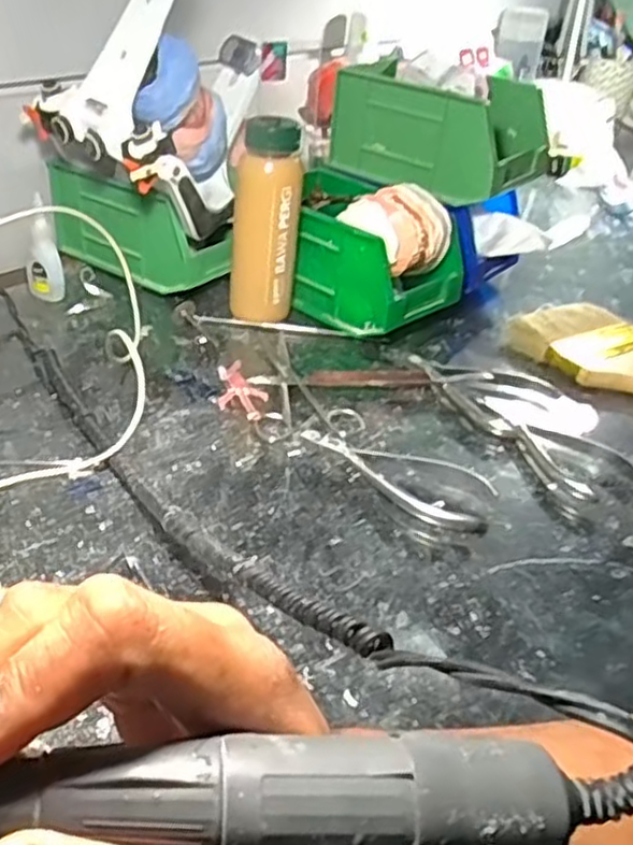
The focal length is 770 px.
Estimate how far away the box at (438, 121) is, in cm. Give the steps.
Endpoints: (332, 115), (550, 161)
Actual size ≈ 19.5 cm
Size in pixels = sqrt((550 - 332)^2 + (161 - 115)^2) = 223 px
Depth = focal length * actual size / size in pixels = 770 * 19.5 / 223 = 67.3 cm
